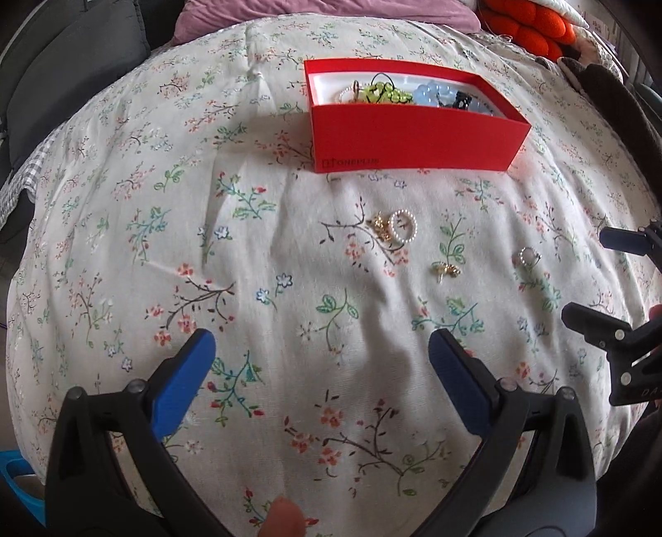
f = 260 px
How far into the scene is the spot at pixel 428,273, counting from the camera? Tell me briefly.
Maybe 5.5 in.
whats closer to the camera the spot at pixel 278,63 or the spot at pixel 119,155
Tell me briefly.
The spot at pixel 119,155 is closest.
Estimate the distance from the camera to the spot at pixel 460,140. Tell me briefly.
The depth is 5.9 in.
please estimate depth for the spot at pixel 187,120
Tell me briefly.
It's 8.5 in away.
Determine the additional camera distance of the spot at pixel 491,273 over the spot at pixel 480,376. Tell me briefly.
Depth difference is 2.7 in.
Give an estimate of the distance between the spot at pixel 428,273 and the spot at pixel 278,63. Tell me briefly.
roughly 12.0 in
